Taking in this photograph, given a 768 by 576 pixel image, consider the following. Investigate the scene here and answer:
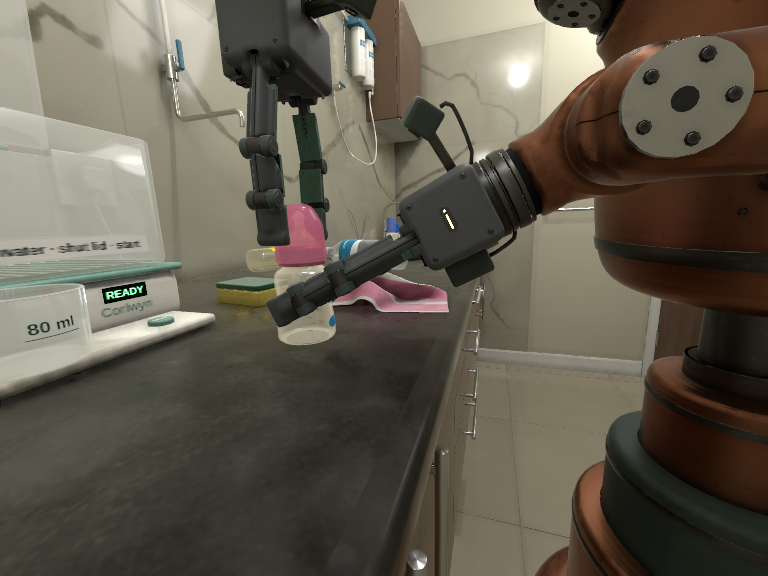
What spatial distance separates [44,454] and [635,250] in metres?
0.561

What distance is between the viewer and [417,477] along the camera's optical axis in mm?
154

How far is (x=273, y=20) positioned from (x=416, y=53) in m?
2.100

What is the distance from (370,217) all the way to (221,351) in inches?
62.77

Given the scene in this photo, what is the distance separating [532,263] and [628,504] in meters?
1.771

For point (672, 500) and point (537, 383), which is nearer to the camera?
point (672, 500)

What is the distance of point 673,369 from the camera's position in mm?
513

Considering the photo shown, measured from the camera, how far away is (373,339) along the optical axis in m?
0.326

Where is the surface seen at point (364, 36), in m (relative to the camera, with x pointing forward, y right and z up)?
(1.481, -0.088, 1.140)

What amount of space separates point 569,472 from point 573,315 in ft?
3.562

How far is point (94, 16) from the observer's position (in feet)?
1.824

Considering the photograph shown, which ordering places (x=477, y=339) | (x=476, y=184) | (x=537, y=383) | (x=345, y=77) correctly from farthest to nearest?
(x=537, y=383), (x=345, y=77), (x=477, y=339), (x=476, y=184)

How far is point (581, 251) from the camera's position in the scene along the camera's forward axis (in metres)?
2.000

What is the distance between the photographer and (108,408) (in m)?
0.213

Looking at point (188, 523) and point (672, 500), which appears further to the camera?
point (672, 500)

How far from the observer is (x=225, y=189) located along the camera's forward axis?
0.838m

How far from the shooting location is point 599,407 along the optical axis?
1.708 meters

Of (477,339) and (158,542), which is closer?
(158,542)

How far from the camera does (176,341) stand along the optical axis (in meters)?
0.339

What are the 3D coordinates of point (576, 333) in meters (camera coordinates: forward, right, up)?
(2.096, 1.235, -0.292)

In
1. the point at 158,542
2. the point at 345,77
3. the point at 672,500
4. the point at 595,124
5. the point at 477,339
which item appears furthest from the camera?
the point at 345,77

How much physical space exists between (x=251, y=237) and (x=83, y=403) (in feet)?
2.518

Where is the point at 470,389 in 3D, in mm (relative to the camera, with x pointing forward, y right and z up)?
(1434, 379, -445)
